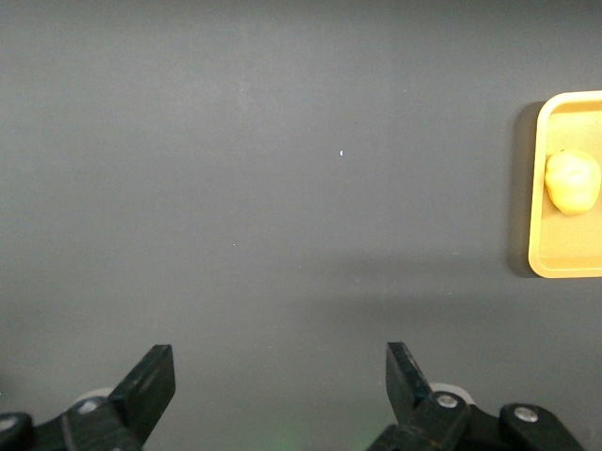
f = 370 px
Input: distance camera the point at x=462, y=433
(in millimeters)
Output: About 94mm
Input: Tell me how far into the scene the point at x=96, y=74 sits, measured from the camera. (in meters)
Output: About 0.538m
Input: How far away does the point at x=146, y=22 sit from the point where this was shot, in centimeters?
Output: About 52.2cm
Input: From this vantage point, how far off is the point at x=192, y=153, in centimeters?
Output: About 55.4cm
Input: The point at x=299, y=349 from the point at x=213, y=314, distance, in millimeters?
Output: About 153mm
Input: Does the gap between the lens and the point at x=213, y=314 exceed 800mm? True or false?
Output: False
